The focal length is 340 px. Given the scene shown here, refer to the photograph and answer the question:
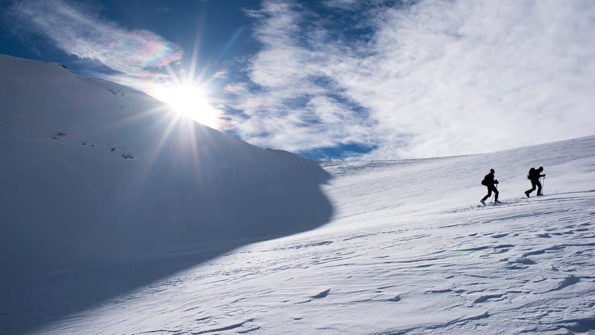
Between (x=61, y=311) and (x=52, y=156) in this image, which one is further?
(x=52, y=156)

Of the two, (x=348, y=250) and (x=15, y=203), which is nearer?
(x=348, y=250)

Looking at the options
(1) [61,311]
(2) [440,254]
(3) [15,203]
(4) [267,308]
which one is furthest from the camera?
(3) [15,203]

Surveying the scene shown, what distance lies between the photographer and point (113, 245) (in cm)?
1684

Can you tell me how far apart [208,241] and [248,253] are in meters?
7.26

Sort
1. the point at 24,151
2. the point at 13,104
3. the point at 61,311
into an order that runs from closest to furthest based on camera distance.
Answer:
the point at 61,311 < the point at 24,151 < the point at 13,104

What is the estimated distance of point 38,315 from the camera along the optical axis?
770cm

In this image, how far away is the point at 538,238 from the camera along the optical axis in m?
6.07

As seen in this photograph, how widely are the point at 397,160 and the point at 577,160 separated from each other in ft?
72.9

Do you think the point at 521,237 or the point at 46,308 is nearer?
the point at 521,237

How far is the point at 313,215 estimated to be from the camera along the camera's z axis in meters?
23.2

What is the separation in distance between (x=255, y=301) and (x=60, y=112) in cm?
3388

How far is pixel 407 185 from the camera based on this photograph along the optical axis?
25.5 m

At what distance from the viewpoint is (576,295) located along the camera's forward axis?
146 inches

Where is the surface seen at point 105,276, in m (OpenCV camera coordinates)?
(-6.39, 3.62, 11.34)

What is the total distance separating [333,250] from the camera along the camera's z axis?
8688 mm

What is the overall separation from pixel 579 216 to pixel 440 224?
2969mm

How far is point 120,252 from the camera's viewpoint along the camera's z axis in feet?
52.7

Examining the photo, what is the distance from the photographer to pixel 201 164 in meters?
31.3

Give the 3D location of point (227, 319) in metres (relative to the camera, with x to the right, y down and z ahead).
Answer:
(-0.98, 2.12, 4.74)

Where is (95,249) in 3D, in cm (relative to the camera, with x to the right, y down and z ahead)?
(-945, 385, 1593)

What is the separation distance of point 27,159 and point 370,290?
962 inches

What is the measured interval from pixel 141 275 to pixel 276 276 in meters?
6.10
